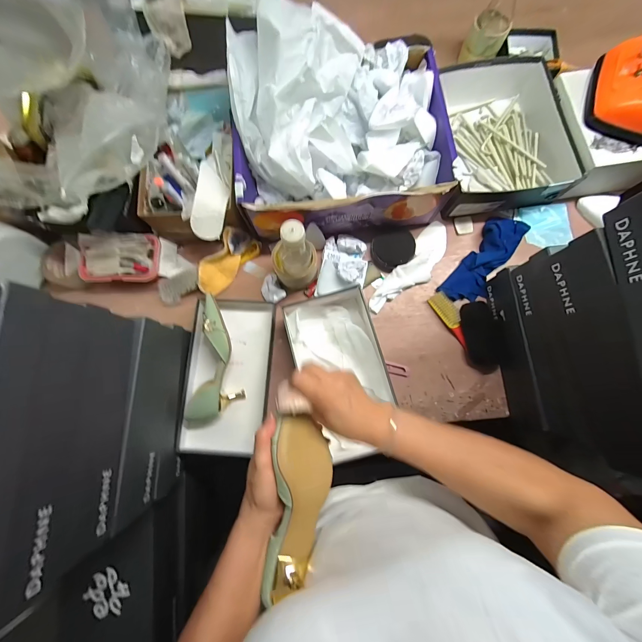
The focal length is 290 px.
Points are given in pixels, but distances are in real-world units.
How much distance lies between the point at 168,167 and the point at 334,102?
33.0 cm

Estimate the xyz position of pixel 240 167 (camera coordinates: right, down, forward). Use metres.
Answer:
(-0.148, -0.280, 0.528)

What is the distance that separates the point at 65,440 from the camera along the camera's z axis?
0.313m

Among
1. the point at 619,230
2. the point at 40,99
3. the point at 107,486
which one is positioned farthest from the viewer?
the point at 40,99

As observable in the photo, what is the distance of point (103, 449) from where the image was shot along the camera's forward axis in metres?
0.372

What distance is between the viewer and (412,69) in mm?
580

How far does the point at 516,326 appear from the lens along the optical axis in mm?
528

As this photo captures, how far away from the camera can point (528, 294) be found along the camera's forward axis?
1.628ft

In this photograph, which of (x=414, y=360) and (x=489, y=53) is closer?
(x=414, y=360)

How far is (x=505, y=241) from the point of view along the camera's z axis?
24.36 inches

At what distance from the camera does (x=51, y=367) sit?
29.7 centimetres

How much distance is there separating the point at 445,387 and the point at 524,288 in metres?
0.233

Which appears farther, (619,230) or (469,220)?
(469,220)

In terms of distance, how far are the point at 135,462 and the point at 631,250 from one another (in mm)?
685

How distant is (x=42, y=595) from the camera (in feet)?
0.911

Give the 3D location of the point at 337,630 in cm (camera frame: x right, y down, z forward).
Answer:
(1.1, 20.9, 19.5)

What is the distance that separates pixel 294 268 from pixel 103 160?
1.311 ft

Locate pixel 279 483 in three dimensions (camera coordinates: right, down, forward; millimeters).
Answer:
(-46, 183, 325)

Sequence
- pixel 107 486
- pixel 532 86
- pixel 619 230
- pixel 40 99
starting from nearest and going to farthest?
pixel 619 230, pixel 107 486, pixel 40 99, pixel 532 86

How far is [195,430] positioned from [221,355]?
0.178 metres

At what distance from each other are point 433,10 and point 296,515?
1417 mm

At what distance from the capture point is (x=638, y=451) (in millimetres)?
325

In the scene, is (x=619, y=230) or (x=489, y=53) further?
(x=489, y=53)
